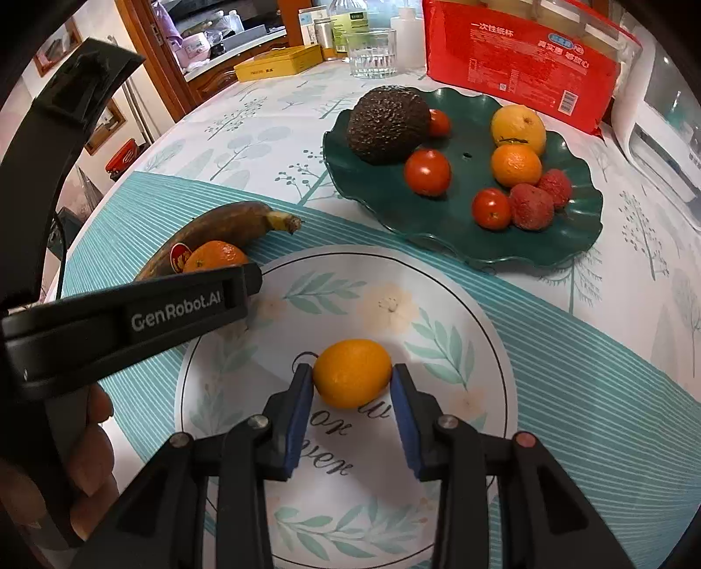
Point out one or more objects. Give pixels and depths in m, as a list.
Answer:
- kumquat (353,373): 0.112 m

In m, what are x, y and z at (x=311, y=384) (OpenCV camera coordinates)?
(-0.018, 0.037, 0.115)

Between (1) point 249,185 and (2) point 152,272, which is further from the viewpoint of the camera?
(1) point 249,185

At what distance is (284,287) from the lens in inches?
6.50

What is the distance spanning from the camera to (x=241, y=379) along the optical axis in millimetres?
143

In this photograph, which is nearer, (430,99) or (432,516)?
(432,516)

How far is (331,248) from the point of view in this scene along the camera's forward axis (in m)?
0.173

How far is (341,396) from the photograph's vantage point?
0.112 meters

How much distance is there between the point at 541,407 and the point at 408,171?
17.0cm

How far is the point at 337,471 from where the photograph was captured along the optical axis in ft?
0.381

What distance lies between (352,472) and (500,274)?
144 mm

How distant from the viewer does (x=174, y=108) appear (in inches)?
30.65

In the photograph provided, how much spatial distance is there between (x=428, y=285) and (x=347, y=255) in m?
0.054

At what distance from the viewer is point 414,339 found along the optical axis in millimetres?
141

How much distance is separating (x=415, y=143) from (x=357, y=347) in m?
0.159

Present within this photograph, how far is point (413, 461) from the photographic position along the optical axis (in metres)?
0.072

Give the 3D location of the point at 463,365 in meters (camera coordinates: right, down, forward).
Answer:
(0.059, 0.034, 0.131)
